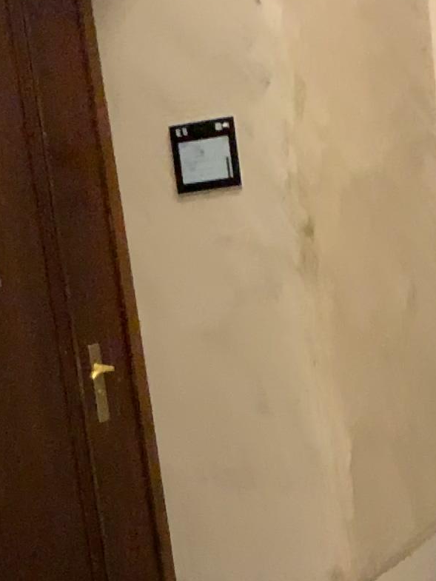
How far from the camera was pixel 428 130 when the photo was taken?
4.30m

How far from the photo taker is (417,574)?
4.05 m

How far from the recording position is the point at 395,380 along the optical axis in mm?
4008

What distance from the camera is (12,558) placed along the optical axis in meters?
3.21

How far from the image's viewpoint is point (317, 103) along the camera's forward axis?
365cm

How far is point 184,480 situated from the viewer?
12.3 ft

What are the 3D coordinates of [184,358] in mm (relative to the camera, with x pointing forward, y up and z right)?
(3692, -214, -105)

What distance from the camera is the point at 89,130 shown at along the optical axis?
12.0ft

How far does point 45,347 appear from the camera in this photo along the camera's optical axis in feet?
11.2

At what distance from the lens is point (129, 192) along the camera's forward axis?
368 cm

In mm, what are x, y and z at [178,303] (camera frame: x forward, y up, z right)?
(3675, -40, -121)
